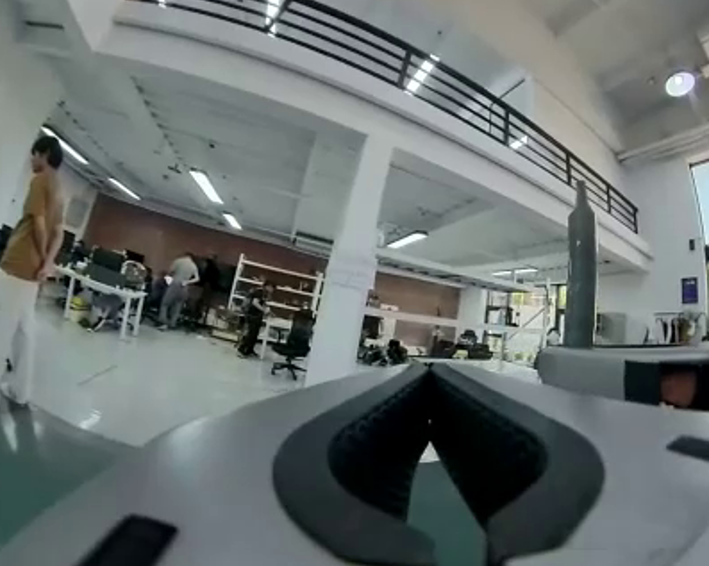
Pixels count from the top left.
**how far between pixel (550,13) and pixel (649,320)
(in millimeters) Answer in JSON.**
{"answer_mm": 5596}

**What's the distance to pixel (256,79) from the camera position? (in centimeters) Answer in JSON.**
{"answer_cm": 152.1}

